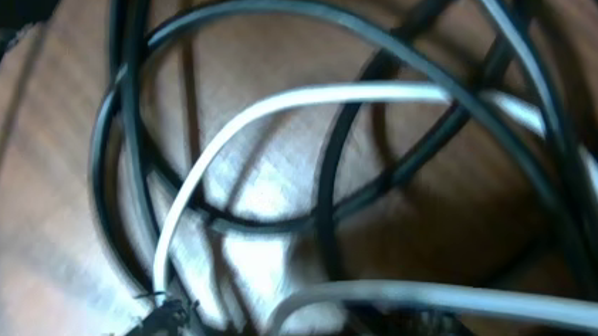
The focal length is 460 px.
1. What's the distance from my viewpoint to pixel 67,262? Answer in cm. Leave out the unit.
14.5
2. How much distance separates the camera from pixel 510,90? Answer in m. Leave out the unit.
0.107
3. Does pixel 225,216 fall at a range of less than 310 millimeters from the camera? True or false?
true
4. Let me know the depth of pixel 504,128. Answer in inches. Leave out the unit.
3.9
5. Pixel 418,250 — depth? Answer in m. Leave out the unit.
0.116
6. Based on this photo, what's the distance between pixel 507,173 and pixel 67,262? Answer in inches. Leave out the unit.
5.2
